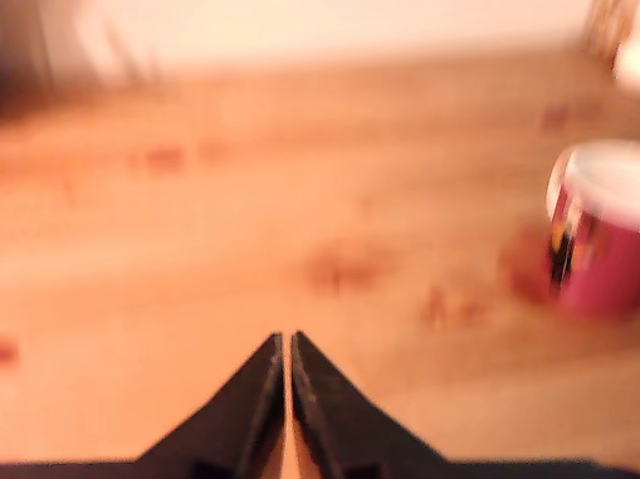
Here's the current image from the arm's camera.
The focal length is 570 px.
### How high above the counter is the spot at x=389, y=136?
0.000 m.

